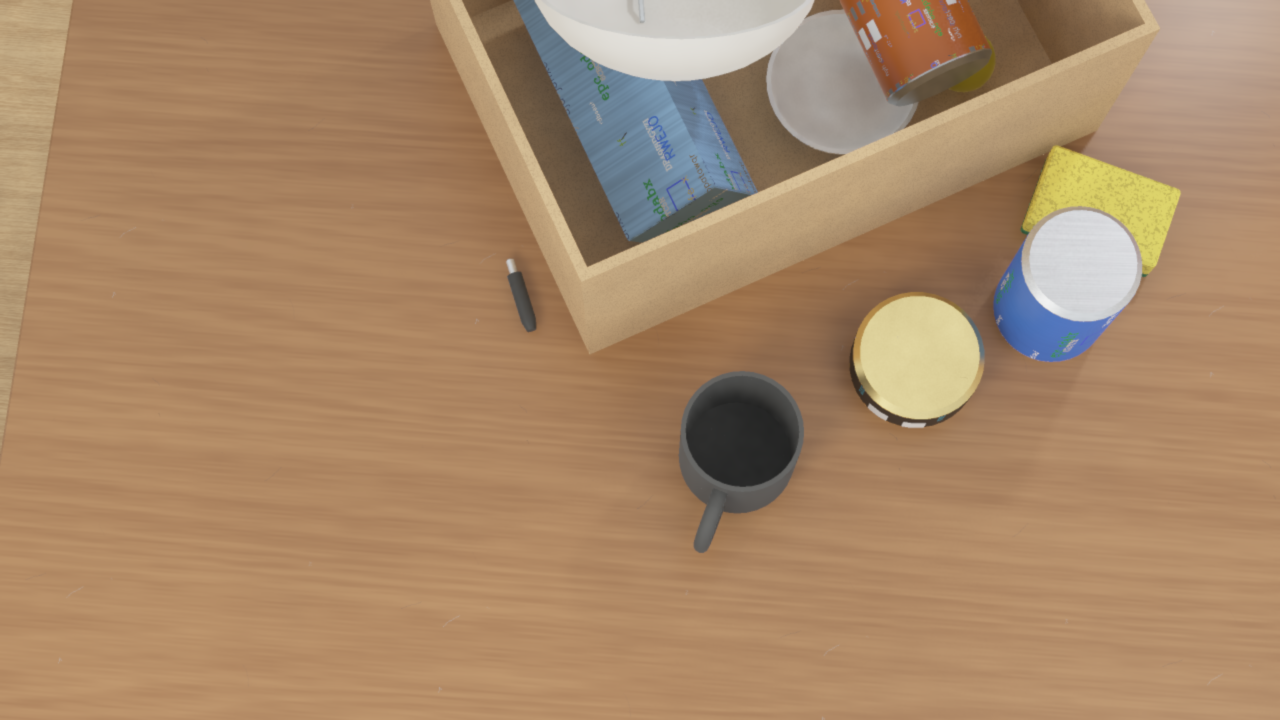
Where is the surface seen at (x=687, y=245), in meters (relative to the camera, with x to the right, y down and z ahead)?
(0.028, -0.068, 1.162)

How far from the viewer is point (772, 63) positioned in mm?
1319

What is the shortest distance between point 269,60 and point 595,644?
461 millimetres

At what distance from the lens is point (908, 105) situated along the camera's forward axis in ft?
4.327

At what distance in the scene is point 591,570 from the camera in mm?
1265

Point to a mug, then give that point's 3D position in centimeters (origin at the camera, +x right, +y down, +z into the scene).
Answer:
(738, 446), at (6.4, 5.7, 128.1)

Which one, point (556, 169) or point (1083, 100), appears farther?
point (556, 169)

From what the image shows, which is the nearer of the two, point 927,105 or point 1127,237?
point 1127,237

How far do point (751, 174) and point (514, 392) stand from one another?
0.219m

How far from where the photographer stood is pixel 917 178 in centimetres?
124.9

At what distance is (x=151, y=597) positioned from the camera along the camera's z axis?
1.262 meters

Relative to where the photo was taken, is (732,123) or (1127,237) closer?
(1127,237)

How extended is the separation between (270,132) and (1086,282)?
55.5 cm

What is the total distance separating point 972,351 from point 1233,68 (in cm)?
28.8

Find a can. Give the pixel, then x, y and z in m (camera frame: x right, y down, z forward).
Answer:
(1067,283), at (0.261, -0.047, 1.197)

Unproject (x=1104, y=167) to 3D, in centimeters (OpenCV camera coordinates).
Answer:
(30.9, -12.8, 130.3)

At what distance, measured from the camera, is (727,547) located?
1268mm

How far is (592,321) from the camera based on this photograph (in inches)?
48.29

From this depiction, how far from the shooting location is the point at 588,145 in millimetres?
1267
